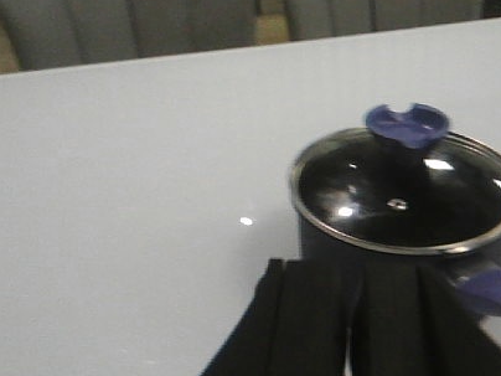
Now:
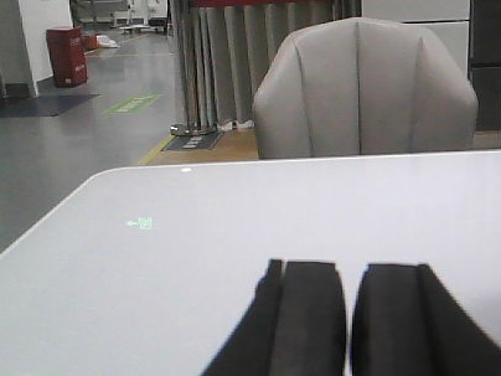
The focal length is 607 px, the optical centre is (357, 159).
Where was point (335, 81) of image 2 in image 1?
out of view
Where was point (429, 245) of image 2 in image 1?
[214, 166]
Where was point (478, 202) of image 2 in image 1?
[257, 108]
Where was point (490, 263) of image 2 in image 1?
[270, 177]
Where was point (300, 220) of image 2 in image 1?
[70, 149]
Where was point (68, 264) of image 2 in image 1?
out of view
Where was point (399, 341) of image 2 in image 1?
on the gripper
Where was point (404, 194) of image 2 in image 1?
[183, 105]
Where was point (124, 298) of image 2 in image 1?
out of view
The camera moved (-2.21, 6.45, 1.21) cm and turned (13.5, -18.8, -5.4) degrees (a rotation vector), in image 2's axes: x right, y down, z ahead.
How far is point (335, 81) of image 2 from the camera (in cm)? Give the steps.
In image 1: out of view, so can't triangulate
Estimated depth: about 138.1 cm
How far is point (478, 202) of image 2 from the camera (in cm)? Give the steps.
In image 1: (257, 108)
Lens distortion: small
Without the rotation = (257, 108) rotated by (-13.5, 18.8, 5.4) degrees = (457, 253)
Disparity in y = 253 - 202 = 51 px
Pixels from centre = 253 - 159 = 94 px
Depth = (focal length * move down - pixels from centre * move ahead) / disparity = (607 * 6.45 - 94 * 1.21) / 51 = (3915.15 - 113.74) / 51 = 3801.41 / 51 = 74.5 cm
